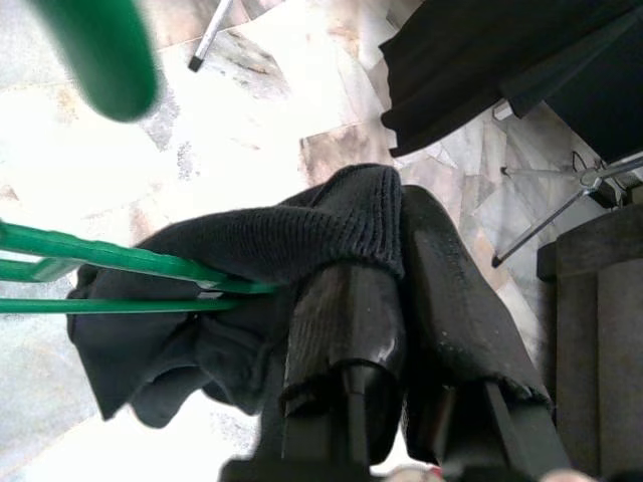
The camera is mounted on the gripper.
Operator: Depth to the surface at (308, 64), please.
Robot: about 116.4 cm
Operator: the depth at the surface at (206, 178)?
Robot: about 90.6 cm
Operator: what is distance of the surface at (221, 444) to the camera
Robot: about 79.2 cm
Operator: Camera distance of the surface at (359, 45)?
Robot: about 131.0 cm
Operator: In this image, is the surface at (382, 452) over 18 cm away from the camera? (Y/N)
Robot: N
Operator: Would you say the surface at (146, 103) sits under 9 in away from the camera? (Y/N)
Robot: Y
